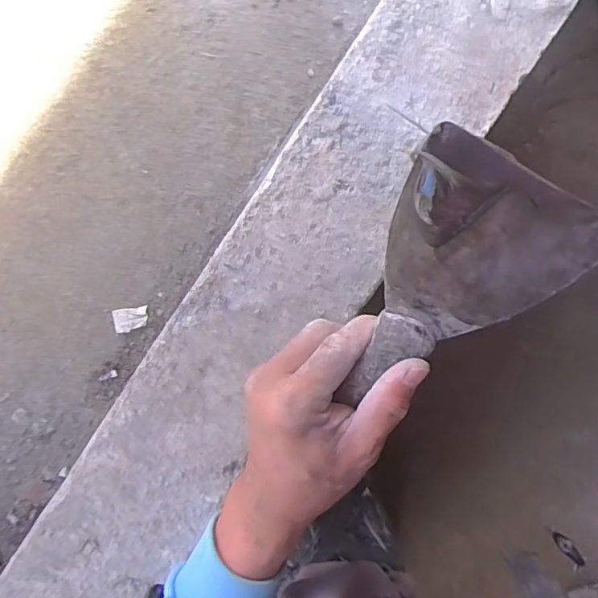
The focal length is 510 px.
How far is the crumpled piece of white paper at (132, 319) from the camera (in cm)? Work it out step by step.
Endpoints: (112, 321), (148, 316)
Physical size ≈ 3.8 cm
Size in pixels = √((148 - 112)² + (321 - 316)²) = 36 px
Depth = focal length · physical size / size in pixels = 510 · 3.8 / 36 = 53.8 cm
